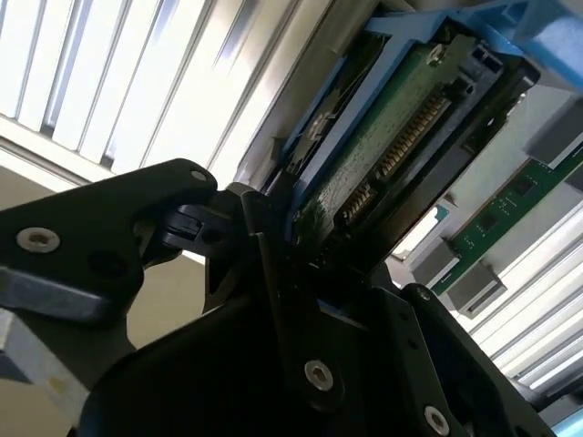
Operator: How far off is the spot at pixel <547, 398> from whoever took this picture?
Robot: 33.7 cm
Operator: What's the range from the camera to the spot at pixel <447, 377>?
Robot: 9.7 cm
Operator: How far away does the spot at pixel <422, 308> sit from the point where this was shot?
Robot: 11.2 cm
Operator: At what distance from the camera does the spot at pixel <489, 99> appear?
Robot: 9.1 cm
Operator: Find which of the spot at pixel <447, 51> and the spot at pixel <68, 115> lies farther from the camera.
Robot: the spot at pixel <68, 115>
